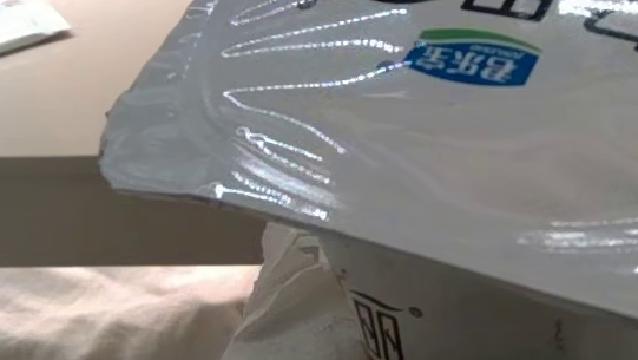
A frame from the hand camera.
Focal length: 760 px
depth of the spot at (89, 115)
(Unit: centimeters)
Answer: 55.5 centimeters.
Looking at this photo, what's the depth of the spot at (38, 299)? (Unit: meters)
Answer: 0.869 meters.
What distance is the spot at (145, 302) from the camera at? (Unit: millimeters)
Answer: 825 millimeters.
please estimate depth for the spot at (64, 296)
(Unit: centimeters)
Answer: 86.4 centimeters.
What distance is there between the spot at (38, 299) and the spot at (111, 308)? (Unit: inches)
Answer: 3.5 inches.
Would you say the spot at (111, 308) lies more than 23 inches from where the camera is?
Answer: Yes.
